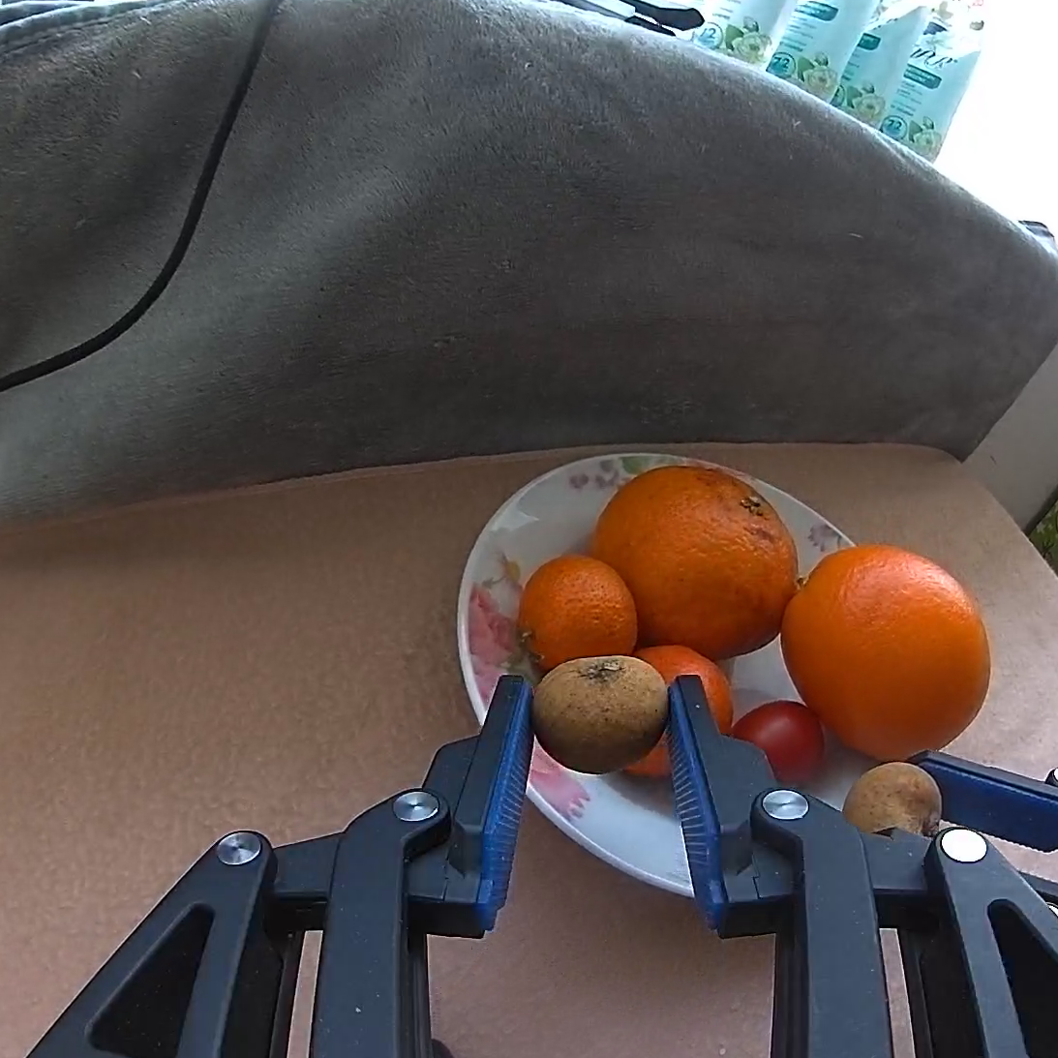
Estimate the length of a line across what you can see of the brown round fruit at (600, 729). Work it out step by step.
Physical size: about 2.4 cm
Opposite edges: (600, 656), (600, 773)
Size in the image = 773 - 656 = 117 px
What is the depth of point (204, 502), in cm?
19.1
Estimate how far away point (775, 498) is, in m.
0.255
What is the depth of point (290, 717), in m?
0.160
